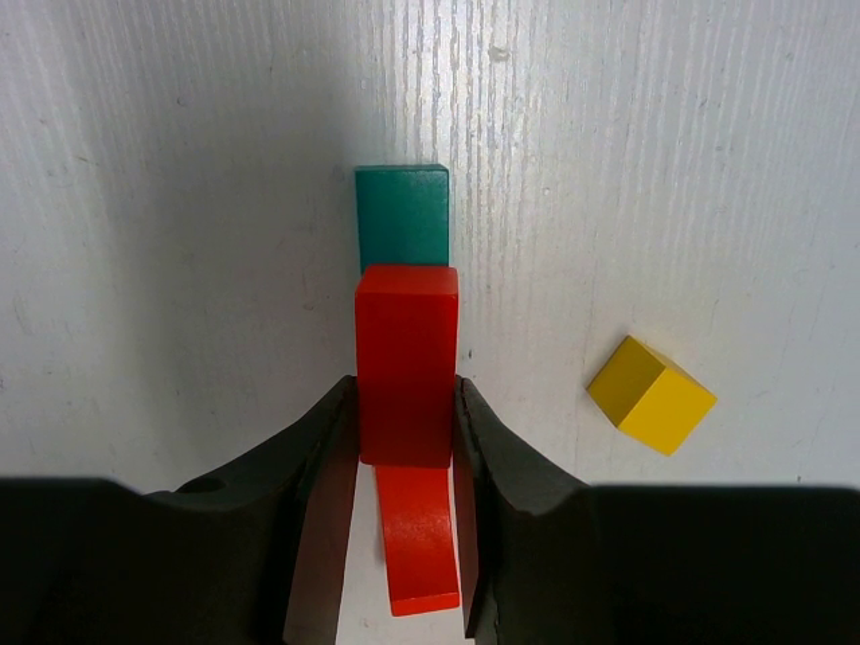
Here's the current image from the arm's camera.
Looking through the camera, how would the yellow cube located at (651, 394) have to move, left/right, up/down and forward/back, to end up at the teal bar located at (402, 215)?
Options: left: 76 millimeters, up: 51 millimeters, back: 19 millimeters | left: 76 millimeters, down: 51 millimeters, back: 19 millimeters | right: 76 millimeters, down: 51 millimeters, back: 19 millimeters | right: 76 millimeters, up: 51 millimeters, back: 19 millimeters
left: 76 millimeters, up: 51 millimeters, back: 19 millimeters

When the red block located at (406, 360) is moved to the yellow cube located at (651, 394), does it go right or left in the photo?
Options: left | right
right

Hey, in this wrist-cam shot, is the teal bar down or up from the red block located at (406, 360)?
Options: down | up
up

